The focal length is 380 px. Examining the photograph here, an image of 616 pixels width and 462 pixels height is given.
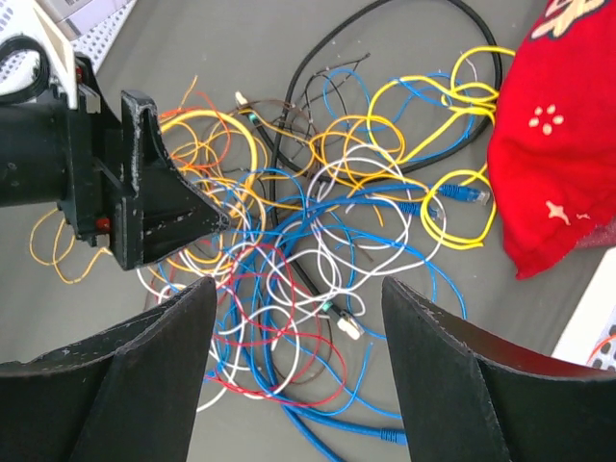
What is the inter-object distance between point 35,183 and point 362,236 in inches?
10.61

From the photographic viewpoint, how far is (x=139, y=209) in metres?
0.208

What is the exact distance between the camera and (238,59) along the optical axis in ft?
1.552

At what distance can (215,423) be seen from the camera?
1.192 feet

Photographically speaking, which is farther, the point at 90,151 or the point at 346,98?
the point at 346,98

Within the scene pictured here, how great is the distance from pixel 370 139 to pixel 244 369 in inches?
10.55

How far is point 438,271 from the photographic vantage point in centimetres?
35.2

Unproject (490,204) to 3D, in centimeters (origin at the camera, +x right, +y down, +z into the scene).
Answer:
(17.4, -2.8, 35.8)

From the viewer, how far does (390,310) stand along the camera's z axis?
0.134 m

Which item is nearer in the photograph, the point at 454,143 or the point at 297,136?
the point at 454,143

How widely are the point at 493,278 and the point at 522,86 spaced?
0.554 feet

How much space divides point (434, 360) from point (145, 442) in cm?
6.9

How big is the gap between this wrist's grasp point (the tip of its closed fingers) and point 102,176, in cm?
14.2

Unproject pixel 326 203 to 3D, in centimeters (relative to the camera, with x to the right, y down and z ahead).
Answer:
(1.9, -3.0, 37.2)

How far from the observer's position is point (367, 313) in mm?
358

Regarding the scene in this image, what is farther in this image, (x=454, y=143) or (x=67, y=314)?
(x=67, y=314)

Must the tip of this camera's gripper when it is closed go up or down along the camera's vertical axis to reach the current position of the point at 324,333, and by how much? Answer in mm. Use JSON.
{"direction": "down", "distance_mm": 75}

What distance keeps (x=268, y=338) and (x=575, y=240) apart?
11.12 inches

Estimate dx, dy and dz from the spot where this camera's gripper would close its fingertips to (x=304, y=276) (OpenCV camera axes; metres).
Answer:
(0.001, 0.022, 0.224)

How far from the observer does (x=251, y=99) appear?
452 millimetres

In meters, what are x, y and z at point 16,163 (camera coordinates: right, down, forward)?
(-0.146, -0.036, 0.187)

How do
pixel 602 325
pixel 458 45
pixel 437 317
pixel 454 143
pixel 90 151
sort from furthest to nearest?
pixel 458 45
pixel 454 143
pixel 602 325
pixel 90 151
pixel 437 317

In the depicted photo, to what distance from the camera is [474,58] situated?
400mm

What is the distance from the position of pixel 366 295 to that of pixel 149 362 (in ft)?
0.967

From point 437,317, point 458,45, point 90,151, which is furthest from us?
point 458,45

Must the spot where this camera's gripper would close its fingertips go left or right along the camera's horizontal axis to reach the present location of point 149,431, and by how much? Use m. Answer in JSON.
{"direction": "left", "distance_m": 0.032}

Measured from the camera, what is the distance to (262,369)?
0.364 meters
